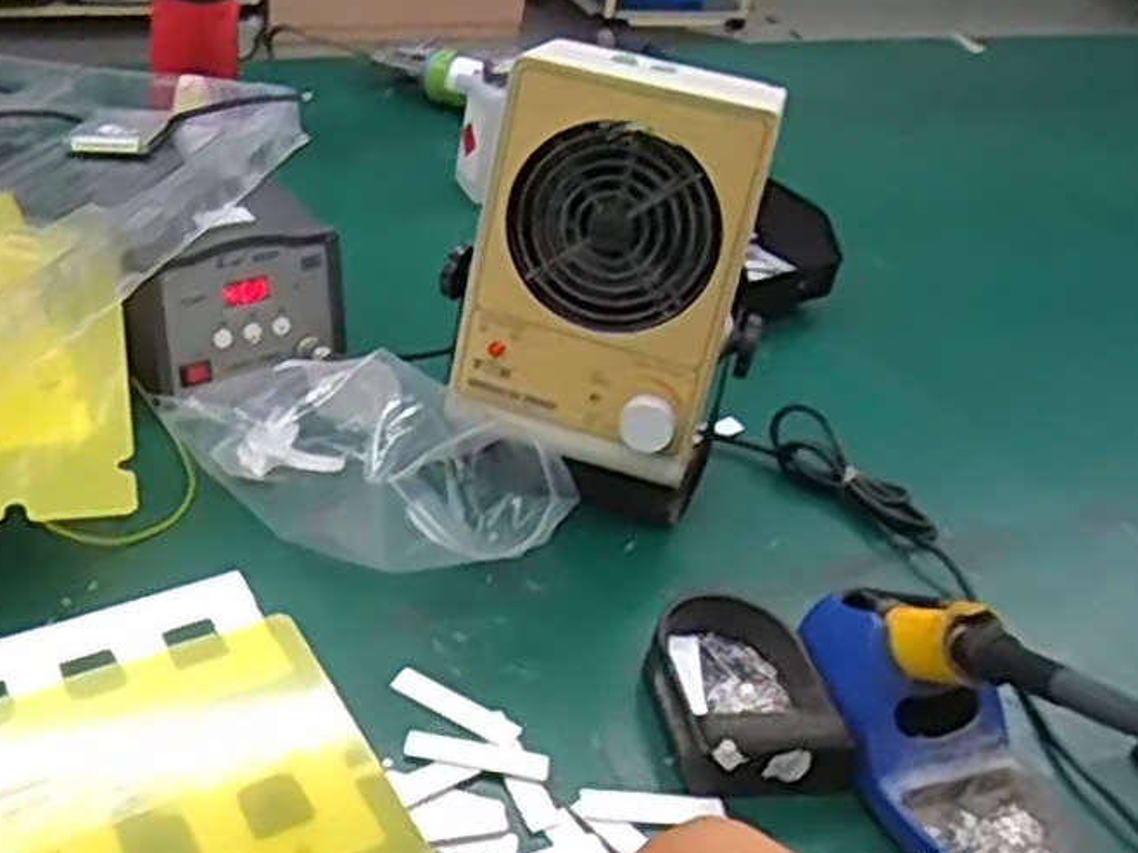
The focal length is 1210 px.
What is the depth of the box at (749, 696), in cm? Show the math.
Edges: (667, 609), (852, 784)
Physical span ≈ 12.4 cm
Apparent span = √((852 − 667)² + (784 − 609)²) = 255 px
Depth = focal length × physical span ÷ apparent span = 1210 × 12.4 ÷ 255 = 58.8 cm
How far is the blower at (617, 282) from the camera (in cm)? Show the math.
Edges: (727, 73), (587, 501)
Physical span ≈ 25.8 cm
Apparent span = √((727 − 587)² + (501 − 73)²) = 450 px
Depth = focal length × physical span ÷ apparent span = 1210 × 25.8 ÷ 450 = 69.4 cm
